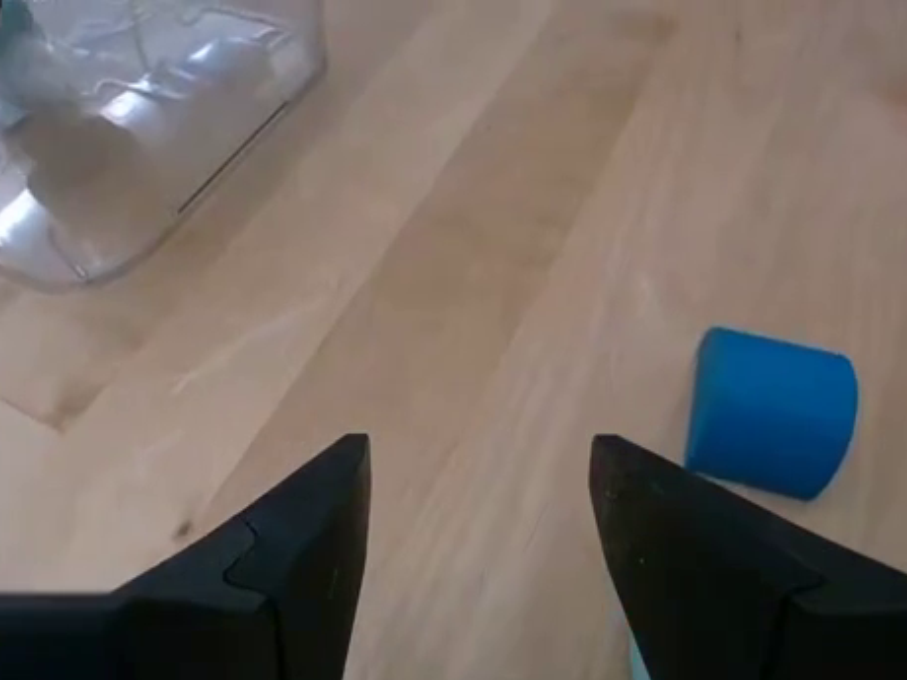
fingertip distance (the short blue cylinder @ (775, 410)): 7.9 centimeters
